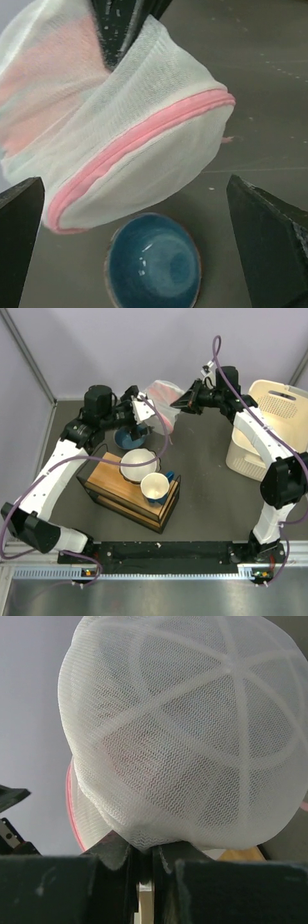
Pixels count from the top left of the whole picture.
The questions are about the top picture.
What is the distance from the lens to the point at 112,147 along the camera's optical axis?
177 millimetres

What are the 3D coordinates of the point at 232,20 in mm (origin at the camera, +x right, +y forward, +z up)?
(124, 518, 212)

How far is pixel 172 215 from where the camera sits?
491 millimetres

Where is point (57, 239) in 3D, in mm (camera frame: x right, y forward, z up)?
(-176, 582, -156)

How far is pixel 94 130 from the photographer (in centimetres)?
19.4

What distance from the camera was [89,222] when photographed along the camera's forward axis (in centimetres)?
20.8

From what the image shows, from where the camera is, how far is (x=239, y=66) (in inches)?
19.46

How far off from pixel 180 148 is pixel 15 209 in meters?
0.101

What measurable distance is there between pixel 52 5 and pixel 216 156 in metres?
0.335

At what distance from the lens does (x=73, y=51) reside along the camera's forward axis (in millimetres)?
211

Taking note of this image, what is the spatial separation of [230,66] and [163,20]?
6.62 inches

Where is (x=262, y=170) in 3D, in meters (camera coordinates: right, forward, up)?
(0.145, 0.446, -0.021)

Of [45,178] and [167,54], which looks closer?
[167,54]

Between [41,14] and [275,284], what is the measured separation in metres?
0.195

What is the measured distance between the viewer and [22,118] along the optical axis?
0.737 ft

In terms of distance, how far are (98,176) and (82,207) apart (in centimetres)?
2.5

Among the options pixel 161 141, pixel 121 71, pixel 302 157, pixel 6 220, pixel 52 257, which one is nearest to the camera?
pixel 6 220

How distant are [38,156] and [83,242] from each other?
0.371 m

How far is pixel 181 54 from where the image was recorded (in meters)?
0.190

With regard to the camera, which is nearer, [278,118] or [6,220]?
[6,220]

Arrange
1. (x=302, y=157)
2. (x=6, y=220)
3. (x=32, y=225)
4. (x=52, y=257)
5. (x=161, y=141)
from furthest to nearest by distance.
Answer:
(x=52, y=257) → (x=302, y=157) → (x=161, y=141) → (x=32, y=225) → (x=6, y=220)

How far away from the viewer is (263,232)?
11.0cm

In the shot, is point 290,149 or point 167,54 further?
point 290,149
